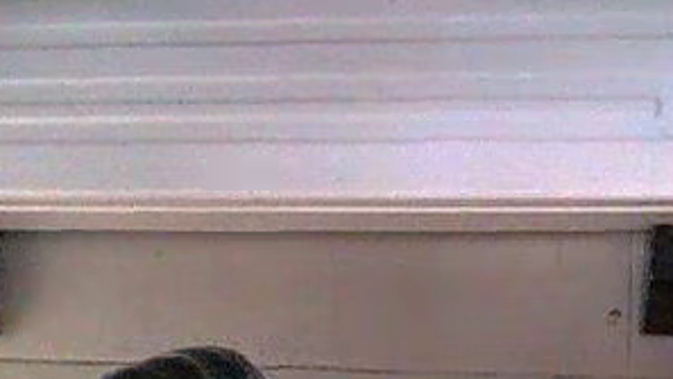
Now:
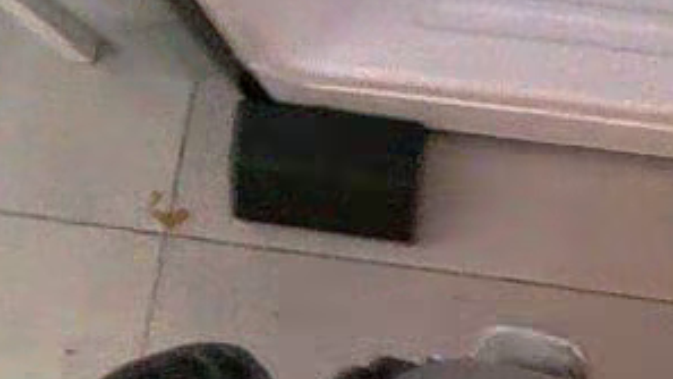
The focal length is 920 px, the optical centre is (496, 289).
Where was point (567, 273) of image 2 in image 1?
[134, 353]
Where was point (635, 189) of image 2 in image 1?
[190, 264]
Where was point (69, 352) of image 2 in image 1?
out of view
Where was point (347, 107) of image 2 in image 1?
out of view
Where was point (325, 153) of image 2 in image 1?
out of view
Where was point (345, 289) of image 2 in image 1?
out of view
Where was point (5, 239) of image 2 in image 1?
out of view
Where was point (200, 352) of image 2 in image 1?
on the gripper
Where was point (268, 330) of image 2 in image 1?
out of view
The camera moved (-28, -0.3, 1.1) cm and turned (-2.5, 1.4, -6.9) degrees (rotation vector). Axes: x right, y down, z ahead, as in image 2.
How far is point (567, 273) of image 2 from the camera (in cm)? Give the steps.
In image 1: (134, 353)
Lens distortion: small
Without the rotation = (134, 353) rotated by (2.5, -1.4, 6.9) degrees = (106, 268)
Parallax in x = 106 - 567 = -461 px
Pixels from centre = 106 - 496 = -390 px
Depth = (focal length × move right - pixels from centre × move ahead) / parallax = (920 × (-28) - (-390) × 1.1) / (-461) = (-25760 - (-429)) / (-461) = -25331 / (-461) = 54.9 cm
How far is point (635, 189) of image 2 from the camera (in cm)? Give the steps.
In image 1: (190, 264)
Lens distortion: small
Without the rotation = (190, 264) rotated by (2.5, -1.4, 6.9) degrees = (172, 185)
Parallax in x = 172 - 635 = -463 px
Pixels from centre = 172 - 496 = -324 px
Depth = (focal length × move right - pixels from centre × move ahead) / parallax = (920 × (-28) - (-324) × 1.1) / (-463) = (-25760 - (-356.4)) / (-463) = -25403.6 / (-463) = 54.9 cm
